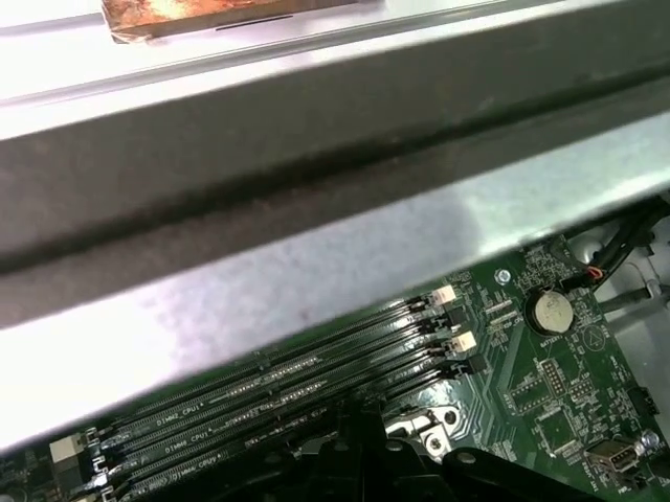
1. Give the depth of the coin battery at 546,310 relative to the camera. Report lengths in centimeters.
That's 19.2 centimeters.
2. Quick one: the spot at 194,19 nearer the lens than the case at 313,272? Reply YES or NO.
NO.
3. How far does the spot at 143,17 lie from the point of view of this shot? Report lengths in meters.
Approximately 0.206 meters.
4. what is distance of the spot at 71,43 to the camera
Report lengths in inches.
8.2 inches, roughly.
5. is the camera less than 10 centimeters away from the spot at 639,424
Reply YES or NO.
NO.
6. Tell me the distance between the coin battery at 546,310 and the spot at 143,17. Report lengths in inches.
I get 9.6 inches.
